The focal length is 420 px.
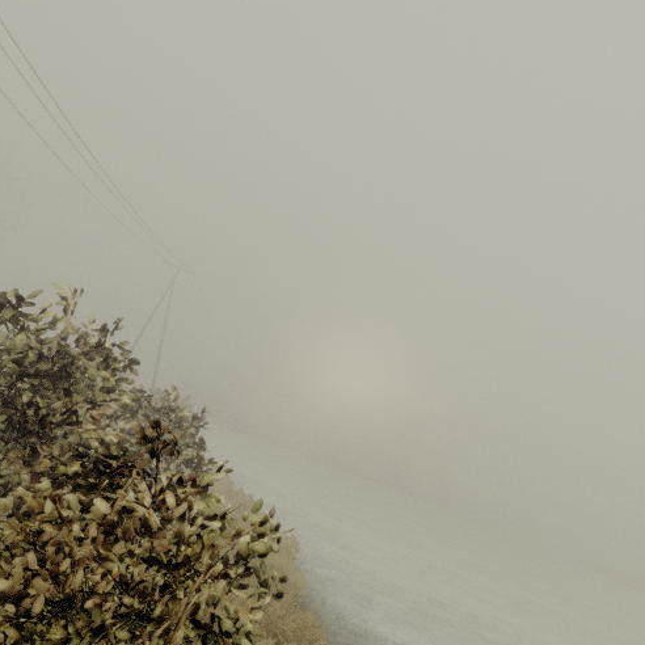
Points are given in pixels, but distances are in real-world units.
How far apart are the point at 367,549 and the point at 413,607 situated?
5529 millimetres

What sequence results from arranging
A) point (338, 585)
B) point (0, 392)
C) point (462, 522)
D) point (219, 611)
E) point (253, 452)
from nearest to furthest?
point (0, 392) → point (219, 611) → point (338, 585) → point (253, 452) → point (462, 522)

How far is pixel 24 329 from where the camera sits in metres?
5.05

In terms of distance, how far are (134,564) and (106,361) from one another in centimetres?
382

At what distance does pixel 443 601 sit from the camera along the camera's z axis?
13802 millimetres

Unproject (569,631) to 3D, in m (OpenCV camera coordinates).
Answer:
(10.47, 13.09, 17.01)

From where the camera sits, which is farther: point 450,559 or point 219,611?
point 450,559

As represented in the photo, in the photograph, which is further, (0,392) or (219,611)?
(219,611)

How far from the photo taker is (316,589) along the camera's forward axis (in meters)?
10.3

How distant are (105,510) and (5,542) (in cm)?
113

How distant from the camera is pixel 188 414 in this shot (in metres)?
9.49

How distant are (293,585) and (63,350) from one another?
6.53 metres

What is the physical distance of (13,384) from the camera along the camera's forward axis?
5330 mm

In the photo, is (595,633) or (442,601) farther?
(595,633)

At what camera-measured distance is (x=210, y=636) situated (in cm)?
267

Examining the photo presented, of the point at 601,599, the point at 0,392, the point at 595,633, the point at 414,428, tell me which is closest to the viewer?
the point at 0,392

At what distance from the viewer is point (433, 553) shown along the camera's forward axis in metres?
22.7

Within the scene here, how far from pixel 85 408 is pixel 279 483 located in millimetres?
23795
